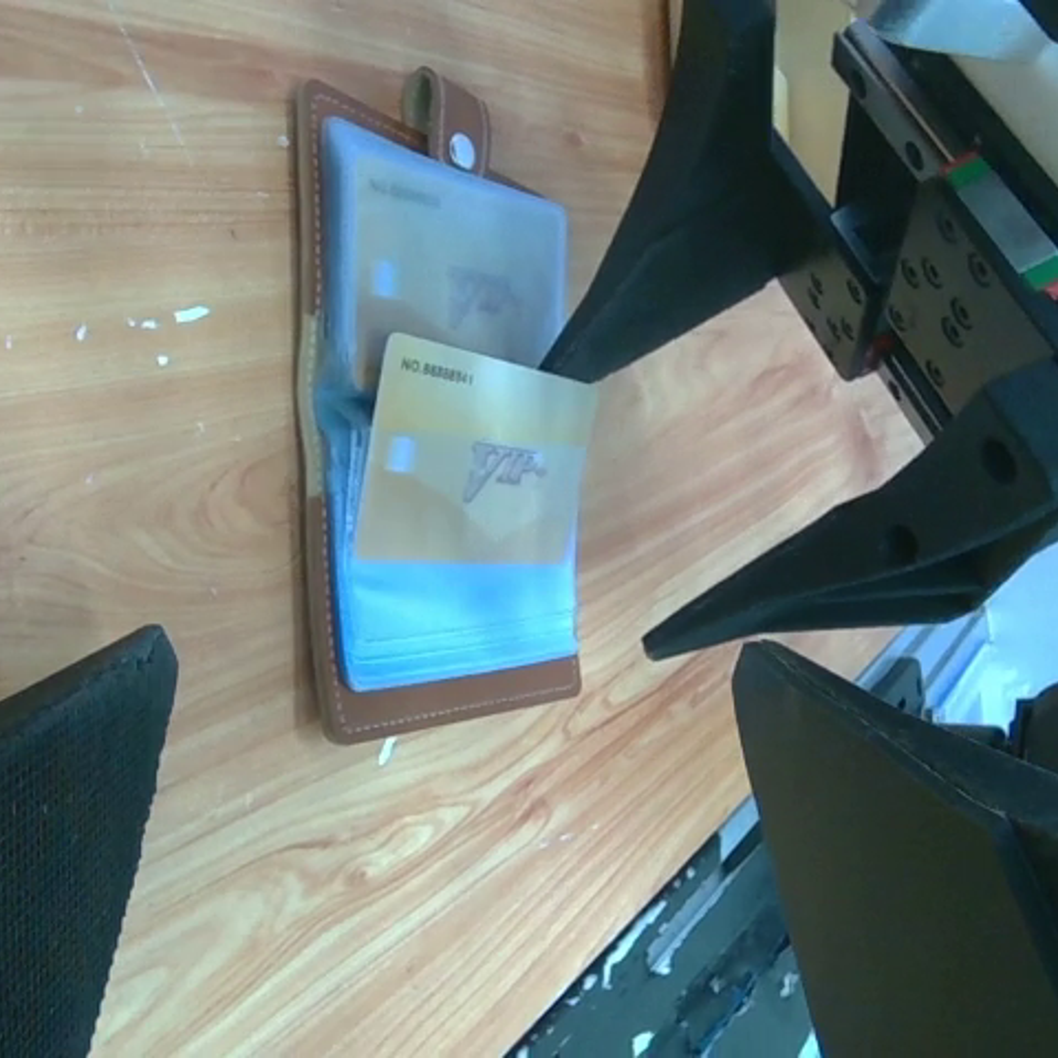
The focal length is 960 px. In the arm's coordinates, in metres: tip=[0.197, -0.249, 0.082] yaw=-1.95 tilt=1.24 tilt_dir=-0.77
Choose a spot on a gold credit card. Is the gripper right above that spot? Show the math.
Gold credit card: pixel (481, 419)
Spot straight below the gripper: (187, 667)
Error right in the picture ≈ 0.067 m
Error up in the picture ≈ 0.067 m
Picture right, in the arm's axes = (cos(yaw), sin(yaw)) = (cos(-1.95), sin(-1.95)) = (-0.370, -0.929)
Picture up, in the arm's axes = (-sin(yaw), cos(yaw)) = (0.929, -0.370)
Move = error right × picture right + error up × picture up = 0.067 × (-0.370, -0.929) + 0.067 × (0.929, -0.370) = (0.037, -0.087) m
New position = tip + move = (0.197, -0.249) + (0.037, -0.087) = (0.234, -0.336) m
Length of the move = √(0.037² + (-0.087)²) = 0.095 m
Lined up (within 0.02 m)? 0.095 ≥ 0.02, so no
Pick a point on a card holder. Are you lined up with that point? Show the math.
Card holder: pixel (448, 133)
Spot straight below the gripper: (187, 667)
Error right in the picture ≈ 0.063 m
Error up in the picture ≈ 0.152 m
Picture right, in the arm's axes = (cos(yaw), sin(yaw)) = (cos(-1.95), sin(-1.95)) = (-0.370, -0.929)
Picture up, in the arm's axes = (-sin(yaw), cos(yaw)) = (0.929, -0.370)
Move = error right × picture right + error up × picture up = 0.063 × (-0.370, -0.929) + 0.152 × (0.929, -0.370) = (0.118, -0.115) m
New position = tip + move = (0.197, -0.249) + (0.118, -0.115) = (0.315, -0.364) m
Length of the move = √(0.118² + (-0.115)²) = 0.165 m
Lined up (within 0.02 m)? 0.165 ≥ 0.02, so no
